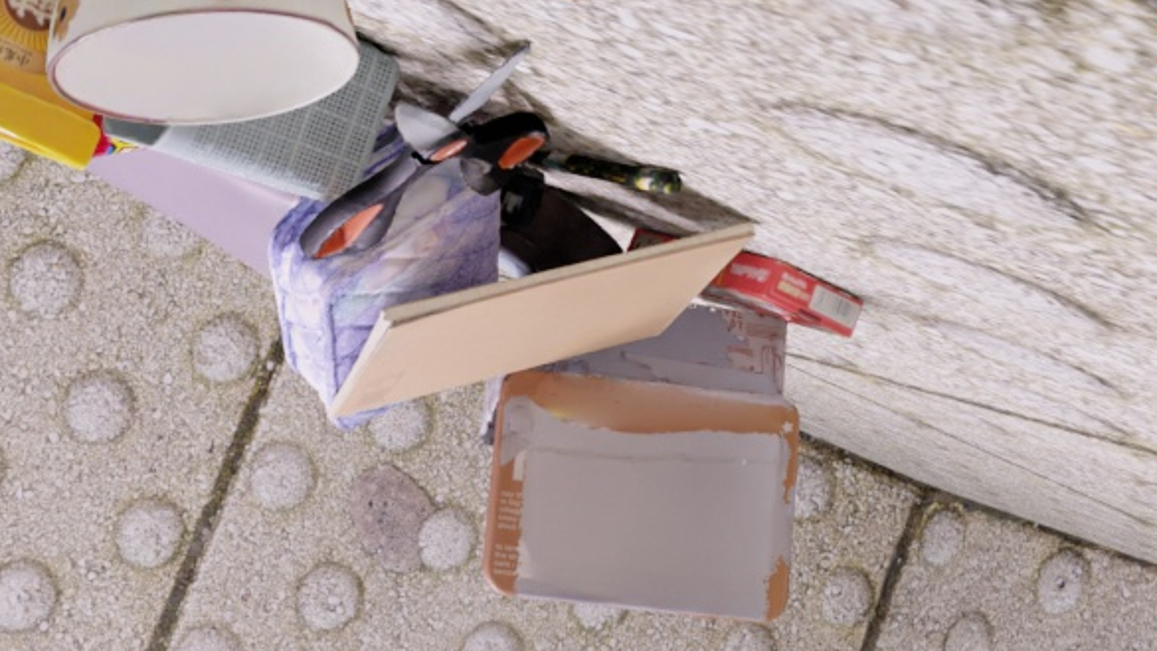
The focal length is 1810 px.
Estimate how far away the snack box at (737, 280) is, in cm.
114.7
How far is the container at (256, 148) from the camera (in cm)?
89.1
